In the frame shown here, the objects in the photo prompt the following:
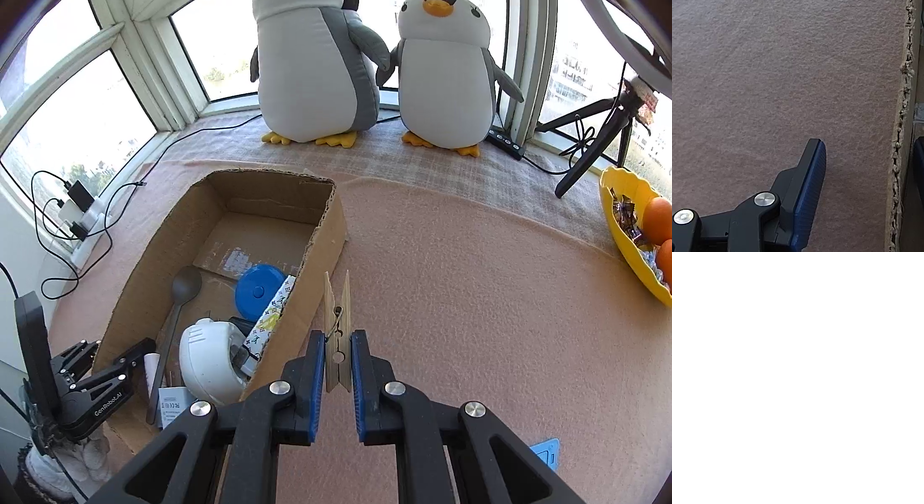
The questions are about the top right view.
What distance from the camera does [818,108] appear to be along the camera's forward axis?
146 mm

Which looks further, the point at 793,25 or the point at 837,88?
the point at 793,25

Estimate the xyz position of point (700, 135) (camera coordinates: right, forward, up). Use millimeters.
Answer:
(-56, 155, -7)

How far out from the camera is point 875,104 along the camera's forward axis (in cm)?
14.0

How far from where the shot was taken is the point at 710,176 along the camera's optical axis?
14.5 cm

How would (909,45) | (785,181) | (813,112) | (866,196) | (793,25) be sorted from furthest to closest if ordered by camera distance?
(793,25), (813,112), (866,196), (785,181), (909,45)

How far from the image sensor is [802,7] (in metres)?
0.174

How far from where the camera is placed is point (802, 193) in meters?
0.092

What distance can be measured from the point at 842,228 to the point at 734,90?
0.094 metres

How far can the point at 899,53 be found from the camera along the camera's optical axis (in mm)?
148

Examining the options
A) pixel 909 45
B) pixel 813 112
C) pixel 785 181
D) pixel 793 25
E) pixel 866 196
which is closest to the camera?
pixel 909 45

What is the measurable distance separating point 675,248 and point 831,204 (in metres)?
0.077

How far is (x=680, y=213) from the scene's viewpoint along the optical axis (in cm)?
8.3

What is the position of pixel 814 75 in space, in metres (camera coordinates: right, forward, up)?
(0.009, 0.154, 0.028)

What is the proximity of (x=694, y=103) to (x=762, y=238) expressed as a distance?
11.1cm

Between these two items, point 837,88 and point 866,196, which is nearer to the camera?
point 866,196

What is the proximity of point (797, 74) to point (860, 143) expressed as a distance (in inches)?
2.08

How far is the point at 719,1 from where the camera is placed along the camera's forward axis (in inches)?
7.61

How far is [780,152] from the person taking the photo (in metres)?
0.142

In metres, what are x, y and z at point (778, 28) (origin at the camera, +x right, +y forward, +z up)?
(-0.014, 0.171, 0.061)

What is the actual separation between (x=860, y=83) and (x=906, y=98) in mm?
74

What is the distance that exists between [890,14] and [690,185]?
6.22 inches

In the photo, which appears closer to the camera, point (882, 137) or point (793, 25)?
point (882, 137)
